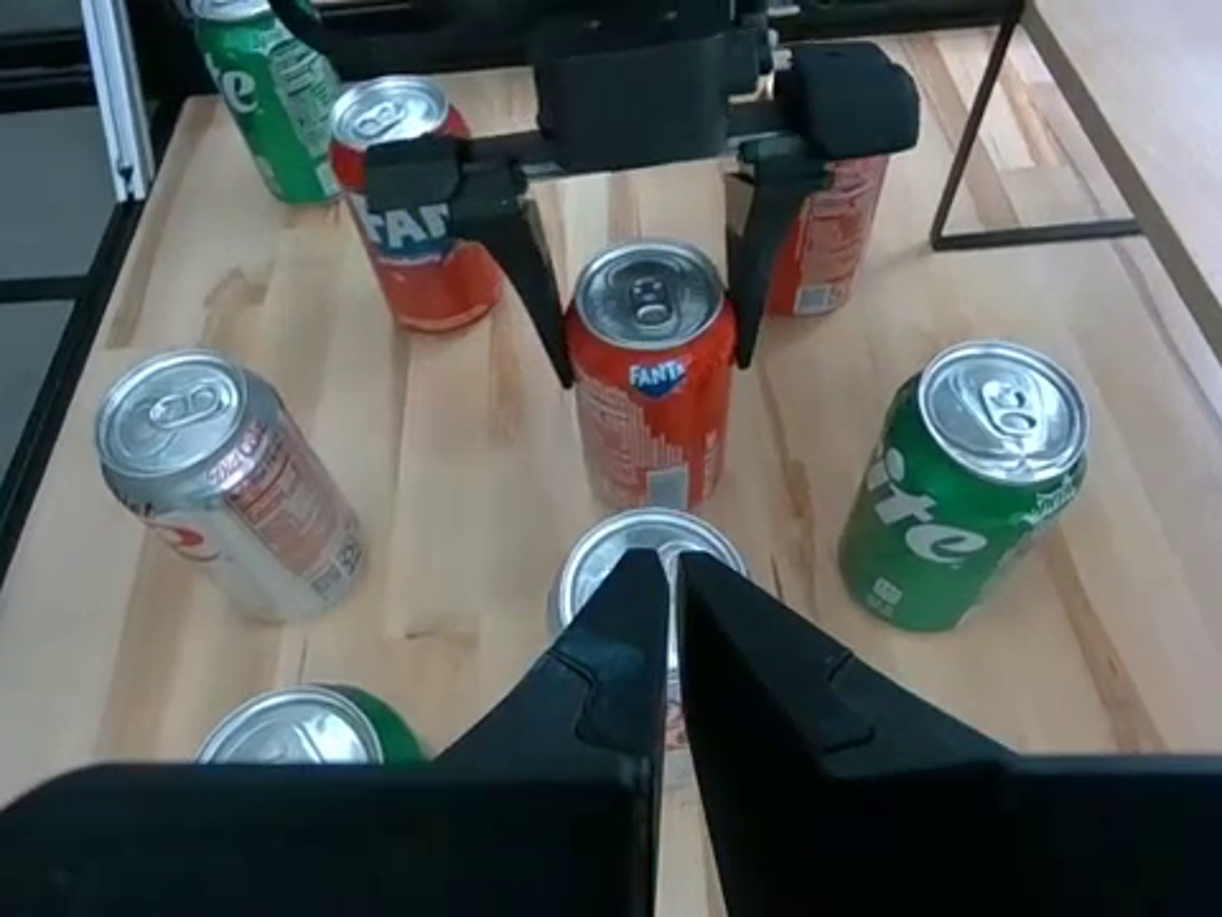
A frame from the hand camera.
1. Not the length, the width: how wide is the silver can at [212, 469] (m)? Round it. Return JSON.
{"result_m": 0.06}
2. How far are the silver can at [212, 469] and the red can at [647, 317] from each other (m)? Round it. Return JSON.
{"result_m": 0.16}
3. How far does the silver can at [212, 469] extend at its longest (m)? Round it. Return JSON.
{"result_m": 0.13}
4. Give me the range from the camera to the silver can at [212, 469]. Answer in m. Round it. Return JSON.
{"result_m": 0.28}
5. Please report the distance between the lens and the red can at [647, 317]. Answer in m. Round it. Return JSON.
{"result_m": 0.29}
